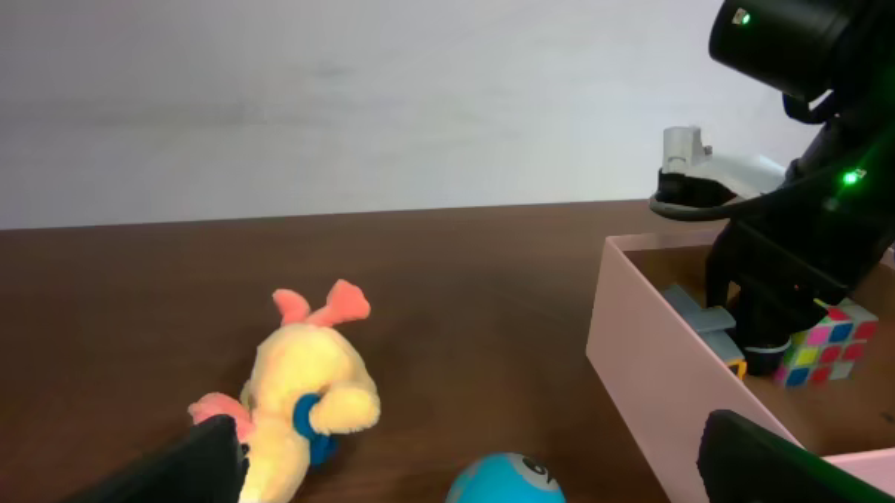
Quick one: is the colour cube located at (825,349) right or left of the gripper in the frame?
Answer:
right
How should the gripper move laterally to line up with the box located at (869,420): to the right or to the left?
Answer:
right
